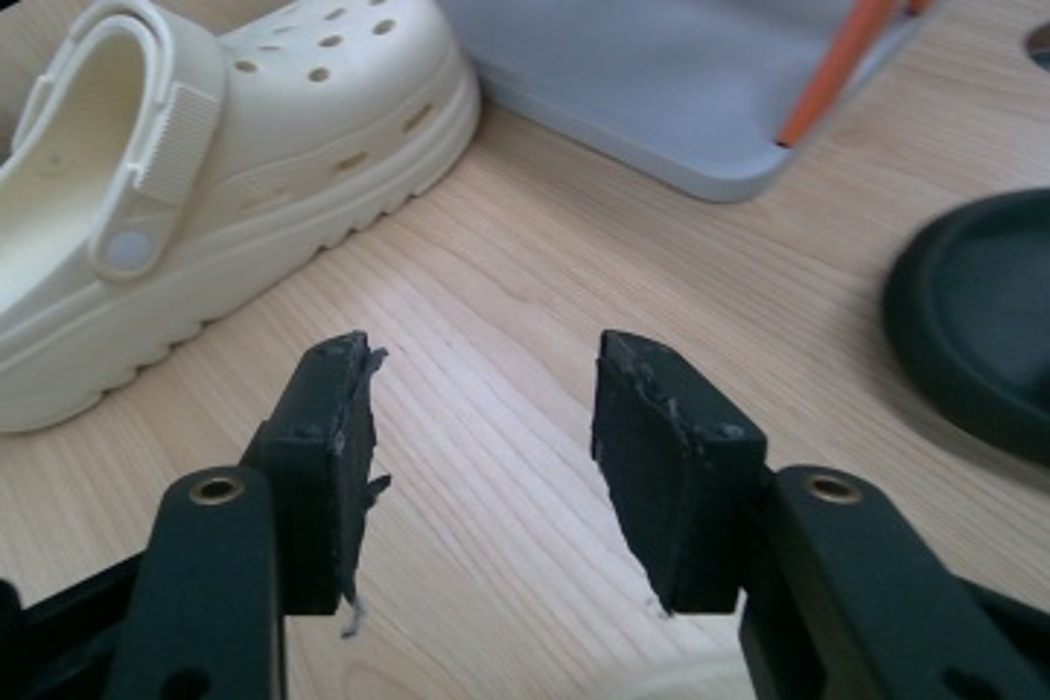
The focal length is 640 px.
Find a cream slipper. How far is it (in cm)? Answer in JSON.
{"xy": [214, 153], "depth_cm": 21.9}
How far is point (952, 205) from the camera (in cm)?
23.8
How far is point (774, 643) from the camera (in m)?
0.068
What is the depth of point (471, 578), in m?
0.192
